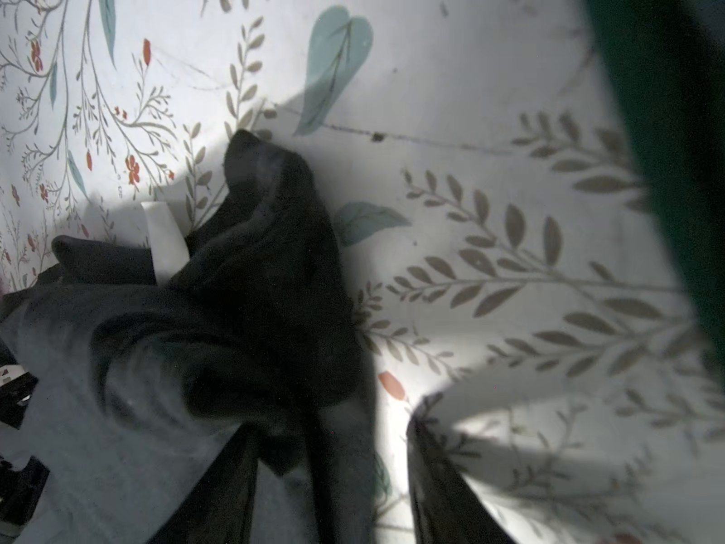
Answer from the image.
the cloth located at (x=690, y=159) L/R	Right
